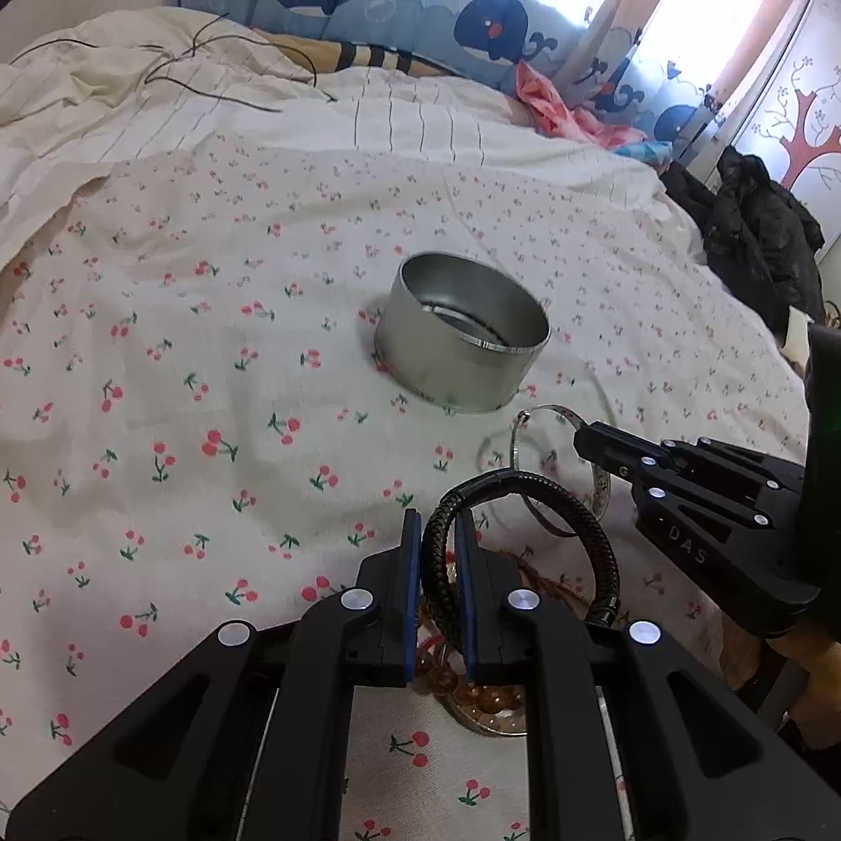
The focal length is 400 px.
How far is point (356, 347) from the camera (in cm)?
22.4
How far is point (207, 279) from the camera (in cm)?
22.2
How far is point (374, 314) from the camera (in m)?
0.254
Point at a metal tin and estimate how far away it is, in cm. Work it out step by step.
Pixel: (425, 343)
Edges: (385, 306), (533, 360)
Apparent size = sqrt((533 - 385)**2 + (360 - 306)**2) = 158 px
True size ~ 8.8 cm
Distance = focal length * true size / apparent size = 400 * 8.8 / 158 = 22.3 cm
